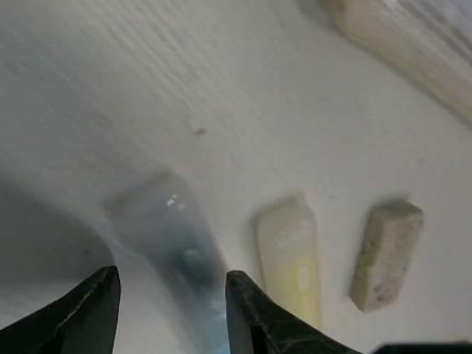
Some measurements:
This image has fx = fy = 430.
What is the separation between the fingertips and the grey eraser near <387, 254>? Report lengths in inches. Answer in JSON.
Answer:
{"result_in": 4.4}
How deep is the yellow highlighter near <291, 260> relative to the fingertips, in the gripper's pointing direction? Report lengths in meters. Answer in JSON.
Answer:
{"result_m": 0.023}
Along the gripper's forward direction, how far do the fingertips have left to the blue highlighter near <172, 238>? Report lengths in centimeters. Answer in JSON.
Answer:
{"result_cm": 1.6}
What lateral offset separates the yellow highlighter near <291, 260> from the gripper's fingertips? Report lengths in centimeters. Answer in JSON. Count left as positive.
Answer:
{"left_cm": -5.1}
